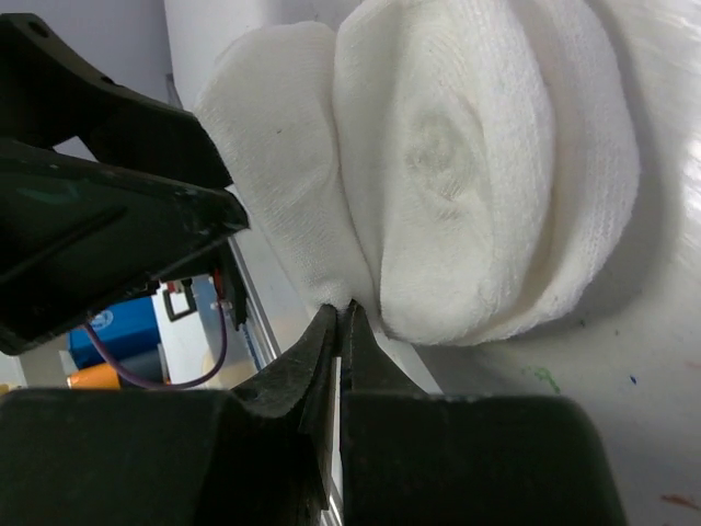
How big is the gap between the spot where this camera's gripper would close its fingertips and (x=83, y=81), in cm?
14.7

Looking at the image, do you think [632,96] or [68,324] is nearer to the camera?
[632,96]

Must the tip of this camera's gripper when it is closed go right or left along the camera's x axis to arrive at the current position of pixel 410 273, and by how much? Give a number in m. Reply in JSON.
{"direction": "right", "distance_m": 0.019}

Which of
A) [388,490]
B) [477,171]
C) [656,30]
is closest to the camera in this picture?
[388,490]

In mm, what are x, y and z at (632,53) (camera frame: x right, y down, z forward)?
(41, -31, 64)

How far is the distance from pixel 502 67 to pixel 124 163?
0.598 feet

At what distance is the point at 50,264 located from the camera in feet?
0.447

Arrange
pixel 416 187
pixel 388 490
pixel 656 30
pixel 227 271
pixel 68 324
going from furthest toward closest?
1. pixel 227 271
2. pixel 68 324
3. pixel 416 187
4. pixel 656 30
5. pixel 388 490

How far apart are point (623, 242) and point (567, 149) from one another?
1.9 centimetres

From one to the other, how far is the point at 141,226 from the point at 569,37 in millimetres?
123

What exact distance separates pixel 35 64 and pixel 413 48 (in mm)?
168

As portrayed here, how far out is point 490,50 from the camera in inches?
2.82

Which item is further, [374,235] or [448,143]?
[374,235]

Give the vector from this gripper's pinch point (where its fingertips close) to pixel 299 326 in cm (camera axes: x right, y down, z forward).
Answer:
(-3.2, 2.2, 11.7)

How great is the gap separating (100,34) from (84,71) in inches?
17.89

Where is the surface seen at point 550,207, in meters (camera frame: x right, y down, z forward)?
(0.033, -0.009, 0.074)

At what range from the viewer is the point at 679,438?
0.071 meters

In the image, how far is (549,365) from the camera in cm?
9.2

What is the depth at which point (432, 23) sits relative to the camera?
0.088 m

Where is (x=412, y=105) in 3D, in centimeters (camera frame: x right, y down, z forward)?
(1.3, -3.7, 10.2)

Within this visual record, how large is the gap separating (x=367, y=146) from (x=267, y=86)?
31mm

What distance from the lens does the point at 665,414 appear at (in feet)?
0.236

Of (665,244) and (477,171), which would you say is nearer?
(665,244)

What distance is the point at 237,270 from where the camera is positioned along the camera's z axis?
0.414m

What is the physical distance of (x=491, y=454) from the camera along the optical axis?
0.101 feet

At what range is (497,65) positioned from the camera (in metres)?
0.071

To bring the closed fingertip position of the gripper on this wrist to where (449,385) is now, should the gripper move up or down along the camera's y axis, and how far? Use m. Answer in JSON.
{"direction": "down", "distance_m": 0.019}
